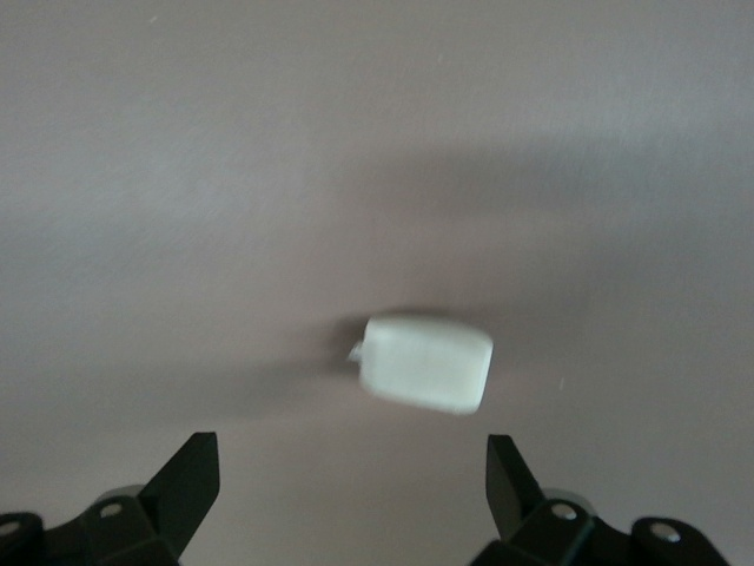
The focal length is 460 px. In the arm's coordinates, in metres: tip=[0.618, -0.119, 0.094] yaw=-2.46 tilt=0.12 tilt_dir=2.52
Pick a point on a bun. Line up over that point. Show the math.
Bun: at (424, 362)
Where the gripper would land: (356, 368)
Gap right in the image ~ 0.033 m
Gap up in the image ~ 0.016 m
Image right, in the arm's axes = (cos(yaw), sin(yaw)) = (cos(-2.46), sin(-2.46)) = (-0.777, -0.630)
Image up, in the arm's axes = (-sin(yaw), cos(yaw)) = (0.630, -0.777)
Move = gap right * image right + gap up * image up = 0.033 * (-0.777, -0.630) + 0.016 * (0.630, -0.777) = (-0.016, -0.033) m
New position = tip + move = (0.618, -0.119) + (-0.016, -0.033) = (0.602, -0.152) m
Length of the move = sqrt((-0.016)**2 + (-0.033)**2) = 0.037 m
Lined up already (within 0.02 m)? 0.037 >= 0.02, so no
